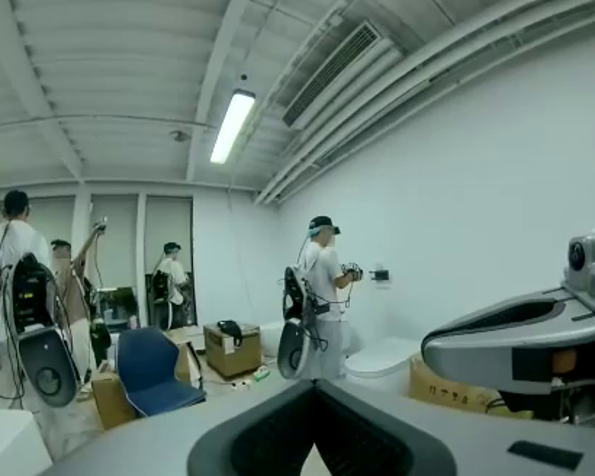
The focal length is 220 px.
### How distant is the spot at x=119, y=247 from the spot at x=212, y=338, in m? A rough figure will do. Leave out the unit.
2.13

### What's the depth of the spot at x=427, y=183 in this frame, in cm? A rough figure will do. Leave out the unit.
180

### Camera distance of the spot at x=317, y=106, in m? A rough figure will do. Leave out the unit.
2.03

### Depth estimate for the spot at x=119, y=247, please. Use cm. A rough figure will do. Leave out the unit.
295

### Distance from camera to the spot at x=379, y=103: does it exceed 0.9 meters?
Yes

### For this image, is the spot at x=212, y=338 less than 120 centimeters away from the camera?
No

